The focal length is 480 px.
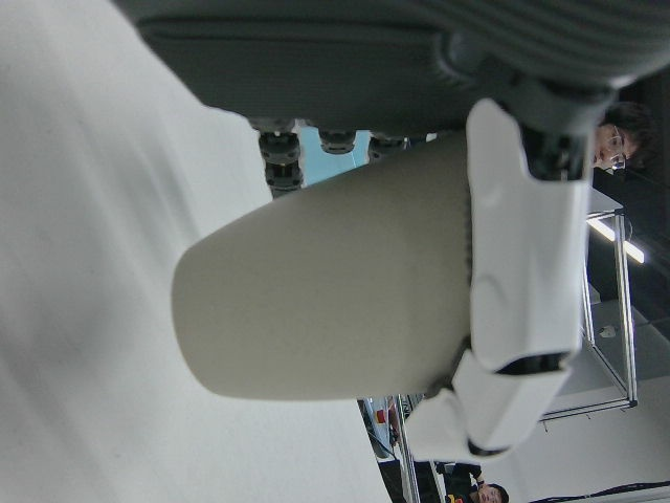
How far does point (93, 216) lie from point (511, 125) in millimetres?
195

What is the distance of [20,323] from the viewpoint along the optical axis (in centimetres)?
16.2

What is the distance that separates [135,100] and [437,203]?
0.230m

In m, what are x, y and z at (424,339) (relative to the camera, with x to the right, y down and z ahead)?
(0.018, 0.019, 0.101)

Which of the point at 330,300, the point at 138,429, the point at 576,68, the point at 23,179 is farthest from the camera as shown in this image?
the point at 138,429

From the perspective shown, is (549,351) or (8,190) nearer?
(549,351)

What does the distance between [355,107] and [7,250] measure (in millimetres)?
140

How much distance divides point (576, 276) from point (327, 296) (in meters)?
0.050

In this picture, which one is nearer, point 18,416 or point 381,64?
point 381,64

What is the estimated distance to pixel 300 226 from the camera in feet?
0.366

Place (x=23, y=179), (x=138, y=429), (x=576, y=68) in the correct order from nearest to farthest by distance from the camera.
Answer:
(x=576, y=68) < (x=23, y=179) < (x=138, y=429)

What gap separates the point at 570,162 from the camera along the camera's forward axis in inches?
2.75

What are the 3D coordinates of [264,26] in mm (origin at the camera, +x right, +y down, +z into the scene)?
(-11, -33, 72)

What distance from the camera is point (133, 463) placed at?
200mm

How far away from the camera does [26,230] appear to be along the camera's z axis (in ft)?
0.571

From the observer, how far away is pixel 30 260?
17.3cm

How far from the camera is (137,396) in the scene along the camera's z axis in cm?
21.2

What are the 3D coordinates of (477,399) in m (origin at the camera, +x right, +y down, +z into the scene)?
(0.026, 0.028, 0.089)

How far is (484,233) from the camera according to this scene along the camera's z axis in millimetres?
79

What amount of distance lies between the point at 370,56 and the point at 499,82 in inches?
0.78

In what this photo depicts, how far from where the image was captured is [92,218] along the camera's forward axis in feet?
0.695

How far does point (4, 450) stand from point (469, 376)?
14.2 cm

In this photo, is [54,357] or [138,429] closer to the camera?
[54,357]
